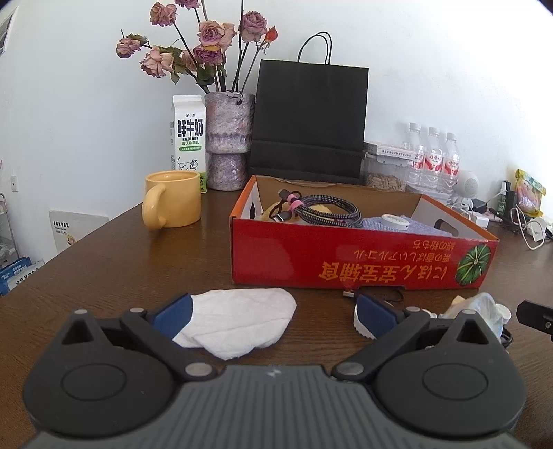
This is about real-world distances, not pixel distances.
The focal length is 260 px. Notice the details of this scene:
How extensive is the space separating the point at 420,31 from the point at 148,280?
88.6 centimetres

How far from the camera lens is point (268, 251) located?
9.46 inches

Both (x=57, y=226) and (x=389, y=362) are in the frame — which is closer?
(x=389, y=362)

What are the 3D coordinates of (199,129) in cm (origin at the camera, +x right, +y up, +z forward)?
(-16.9, 22.7, 52.9)

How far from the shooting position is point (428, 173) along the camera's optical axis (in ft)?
1.965

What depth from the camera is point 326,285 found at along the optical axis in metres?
0.256

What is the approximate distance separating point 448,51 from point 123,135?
41.76 inches

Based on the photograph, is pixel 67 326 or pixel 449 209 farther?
pixel 449 209

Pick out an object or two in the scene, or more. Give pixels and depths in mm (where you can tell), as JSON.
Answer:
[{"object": "crumpled white tissue", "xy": [238, 319], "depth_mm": 198}, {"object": "braided cable", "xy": [325, 209]}, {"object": "black paper bag", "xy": [311, 117], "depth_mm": 537}, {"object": "yellow mug", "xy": [172, 198], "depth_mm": 370}, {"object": "red cardboard box", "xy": [345, 262], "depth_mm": 243}, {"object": "milk carton", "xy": [188, 141], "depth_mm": 526}]

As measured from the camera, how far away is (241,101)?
20.74 inches

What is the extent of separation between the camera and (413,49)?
0.521m

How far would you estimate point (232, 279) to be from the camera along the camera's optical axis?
256 mm

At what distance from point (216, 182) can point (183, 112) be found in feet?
0.633

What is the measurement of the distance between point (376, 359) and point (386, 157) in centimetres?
54.5

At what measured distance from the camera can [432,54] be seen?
0.514 metres

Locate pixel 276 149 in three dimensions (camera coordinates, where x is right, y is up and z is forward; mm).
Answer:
(3, 187, 572)

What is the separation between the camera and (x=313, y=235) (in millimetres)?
231

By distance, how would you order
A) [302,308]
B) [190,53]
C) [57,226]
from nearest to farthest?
[302,308] → [190,53] → [57,226]
